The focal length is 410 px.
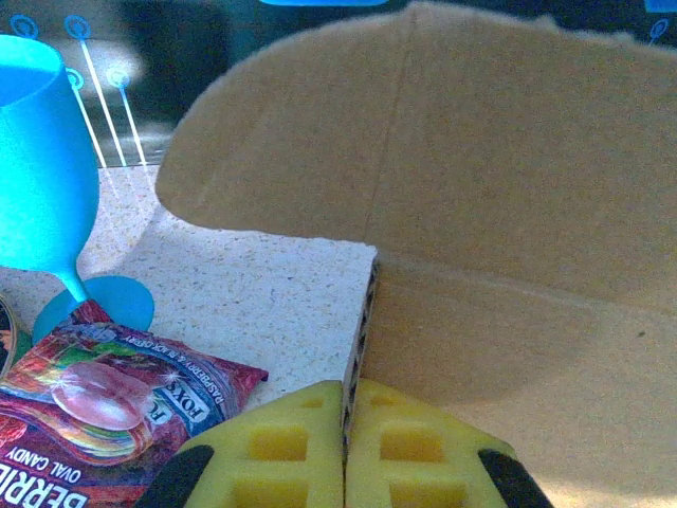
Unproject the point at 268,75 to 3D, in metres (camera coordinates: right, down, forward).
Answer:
(-0.011, -0.027, 0.062)

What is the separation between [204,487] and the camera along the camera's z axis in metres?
0.054

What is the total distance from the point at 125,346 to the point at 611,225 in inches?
9.66

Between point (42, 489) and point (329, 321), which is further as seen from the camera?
point (329, 321)

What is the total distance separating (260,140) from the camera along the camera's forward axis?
6.6 cm

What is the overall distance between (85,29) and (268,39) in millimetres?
142

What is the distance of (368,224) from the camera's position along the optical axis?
0.072 meters

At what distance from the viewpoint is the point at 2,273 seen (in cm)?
30.1

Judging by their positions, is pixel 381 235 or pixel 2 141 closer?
pixel 381 235

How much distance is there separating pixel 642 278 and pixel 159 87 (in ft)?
1.271

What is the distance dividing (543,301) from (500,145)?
0.032m

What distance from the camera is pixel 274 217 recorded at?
0.074 m

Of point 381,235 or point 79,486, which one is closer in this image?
point 381,235

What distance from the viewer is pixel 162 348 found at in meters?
0.235

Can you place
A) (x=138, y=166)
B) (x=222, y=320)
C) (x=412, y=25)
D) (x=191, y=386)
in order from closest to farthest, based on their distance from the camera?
1. (x=412, y=25)
2. (x=191, y=386)
3. (x=222, y=320)
4. (x=138, y=166)

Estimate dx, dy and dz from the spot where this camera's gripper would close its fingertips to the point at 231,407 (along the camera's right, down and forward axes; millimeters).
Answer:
(-59, 49, 129)

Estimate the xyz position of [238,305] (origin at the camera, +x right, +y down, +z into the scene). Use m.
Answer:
(-0.071, 0.037, 0.293)

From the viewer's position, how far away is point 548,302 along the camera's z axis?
0.248ft

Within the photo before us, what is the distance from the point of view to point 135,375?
8.47 inches

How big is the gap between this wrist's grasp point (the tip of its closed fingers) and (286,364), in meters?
0.178

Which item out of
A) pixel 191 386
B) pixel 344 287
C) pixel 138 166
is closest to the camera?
pixel 191 386

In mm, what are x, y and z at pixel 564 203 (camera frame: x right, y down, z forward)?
(36, -8, 65)

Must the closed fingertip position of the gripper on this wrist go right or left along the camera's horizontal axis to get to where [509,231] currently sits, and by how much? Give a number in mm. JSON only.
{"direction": "right", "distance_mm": 27}

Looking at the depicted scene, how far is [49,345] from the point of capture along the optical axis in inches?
8.77

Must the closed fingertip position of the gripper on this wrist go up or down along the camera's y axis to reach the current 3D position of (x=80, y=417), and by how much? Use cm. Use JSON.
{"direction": "down", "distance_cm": 4.3}

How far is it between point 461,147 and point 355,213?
0.066ft

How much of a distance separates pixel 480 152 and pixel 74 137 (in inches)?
7.42
